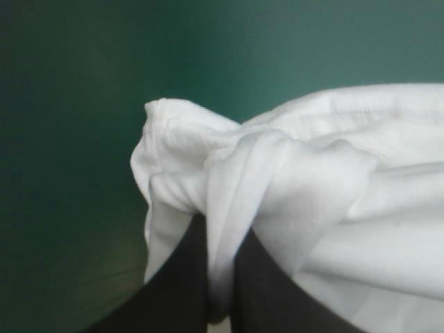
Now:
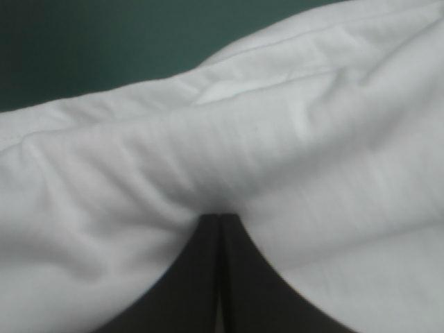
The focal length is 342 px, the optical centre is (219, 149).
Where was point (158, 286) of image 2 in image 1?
on the gripper
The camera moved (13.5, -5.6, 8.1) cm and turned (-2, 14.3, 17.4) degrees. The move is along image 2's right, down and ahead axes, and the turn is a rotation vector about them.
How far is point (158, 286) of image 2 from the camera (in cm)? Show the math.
In image 1: it moves with the camera, so can't triangulate
Depth ≈ 7.5 cm
